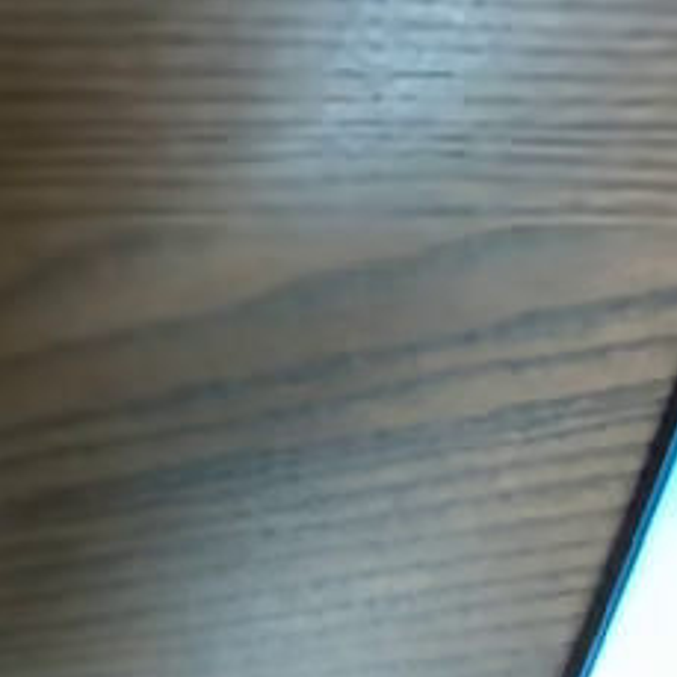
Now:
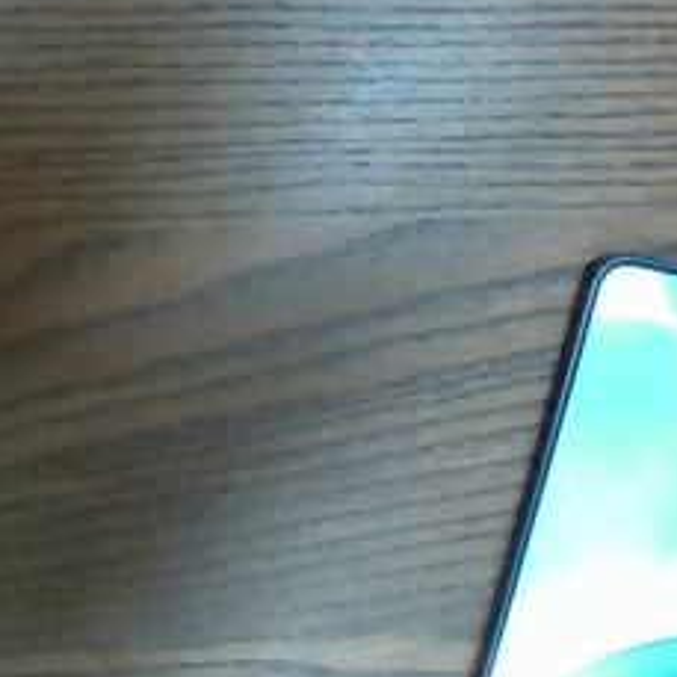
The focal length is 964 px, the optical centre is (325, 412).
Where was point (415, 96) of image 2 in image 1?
[526, 70]
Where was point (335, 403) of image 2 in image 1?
[401, 441]
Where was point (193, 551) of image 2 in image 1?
[223, 605]
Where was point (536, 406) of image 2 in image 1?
[639, 449]
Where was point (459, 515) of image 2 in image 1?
[537, 571]
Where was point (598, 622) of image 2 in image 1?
out of view
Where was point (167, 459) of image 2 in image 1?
[196, 501]
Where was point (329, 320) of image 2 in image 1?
[401, 343]
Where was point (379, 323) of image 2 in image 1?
[461, 348]
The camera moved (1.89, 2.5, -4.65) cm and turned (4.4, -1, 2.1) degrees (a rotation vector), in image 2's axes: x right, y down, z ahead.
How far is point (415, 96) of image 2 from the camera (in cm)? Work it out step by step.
In image 1: (526, 70)
Lens distortion: small
Without the rotation = (526, 70) rotated by (-4.4, 1, -2.1) degrees = (527, 143)
Parallax in x = 527 - 415 = 112 px
Pixels from centre = 527 - 325 = 202 px
Depth = (focal length * move right - pixels from centre * move ahead) / parallax = (964 * 1.89 - 202 * (-4.65)) / 112 = (1821.96 - (-939.3)) / 112 = 2761.26 / 112 = 24.7 cm
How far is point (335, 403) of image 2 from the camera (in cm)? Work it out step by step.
In image 1: (401, 441)
Lens distortion: small
Without the rotation = (401, 441) rotated by (-4.4, 1, -2.1) degrees = (421, 512)
Parallax in y = 512 - 403 = 109 px
Pixels from centre = 512 - 412 = 100 px
Depth = (focal length * move down - pixels from centre * move ahead) / parallax = (964 * 2.5 - 100 * (-4.65)) / 109 = (2410 - (-465)) / 109 = 2875 / 109 = 26.4 cm
